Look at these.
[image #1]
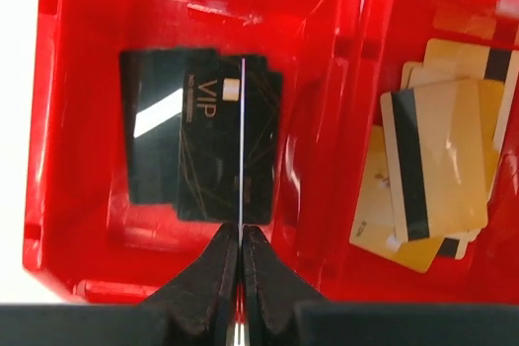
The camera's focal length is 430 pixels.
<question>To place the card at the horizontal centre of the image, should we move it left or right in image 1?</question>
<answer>Left.</answer>
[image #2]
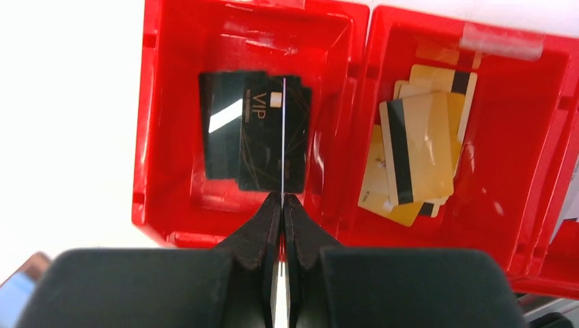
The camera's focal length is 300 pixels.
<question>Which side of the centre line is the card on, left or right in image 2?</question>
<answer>Right.</answer>
